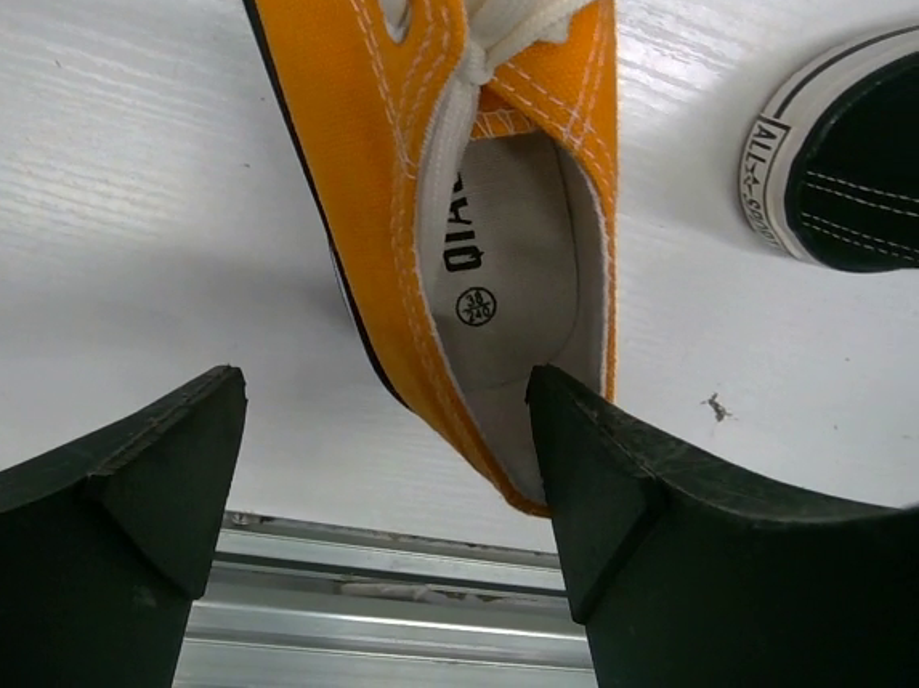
Query: Toward the black sneaker: must the orange shoe shift left or right in the frame?
Result: Right
Query: Imagine the robot picked up the black sneaker and placed it at the orange shoe. Would it have moved the object closer to the camera or farther from the camera?
Result: Closer
